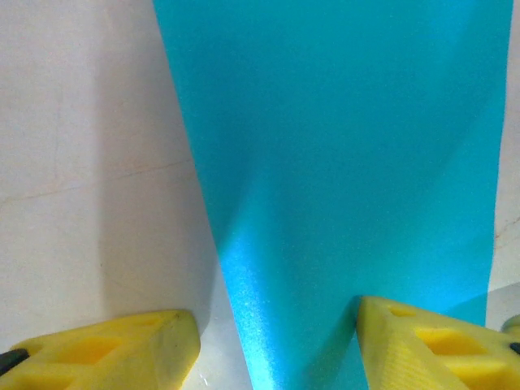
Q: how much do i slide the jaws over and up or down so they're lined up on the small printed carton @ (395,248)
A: This image doesn't seem to have a small printed carton in it.
